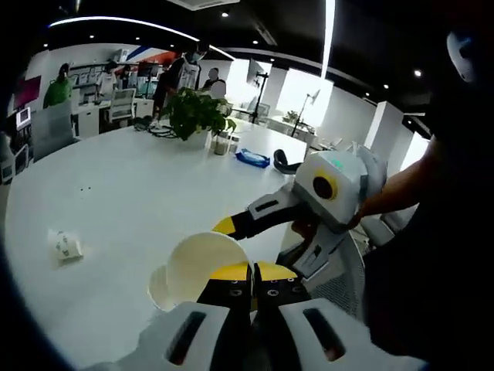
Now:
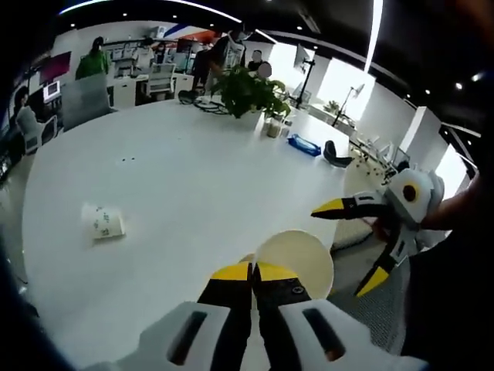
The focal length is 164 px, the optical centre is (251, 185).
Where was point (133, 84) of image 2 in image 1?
[97, 111]
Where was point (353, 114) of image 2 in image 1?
[311, 121]
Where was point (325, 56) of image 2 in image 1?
[282, 68]
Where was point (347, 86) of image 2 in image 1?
[304, 93]
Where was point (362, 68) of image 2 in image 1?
[319, 74]
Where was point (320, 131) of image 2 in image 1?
[273, 142]
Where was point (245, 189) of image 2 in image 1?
[187, 207]
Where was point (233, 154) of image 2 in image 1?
[179, 175]
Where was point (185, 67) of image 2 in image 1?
[145, 91]
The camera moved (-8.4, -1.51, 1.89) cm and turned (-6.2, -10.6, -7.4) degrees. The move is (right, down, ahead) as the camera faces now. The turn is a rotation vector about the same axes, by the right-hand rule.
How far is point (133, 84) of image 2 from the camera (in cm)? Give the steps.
Same point in image 1: (97, 111)
Lens distortion: too large to triangulate
Depth ≈ 169.5 cm
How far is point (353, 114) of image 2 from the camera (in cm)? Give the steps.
Same point in image 1: (311, 121)
Lens distortion: too large to triangulate
Depth ≈ 412.0 cm
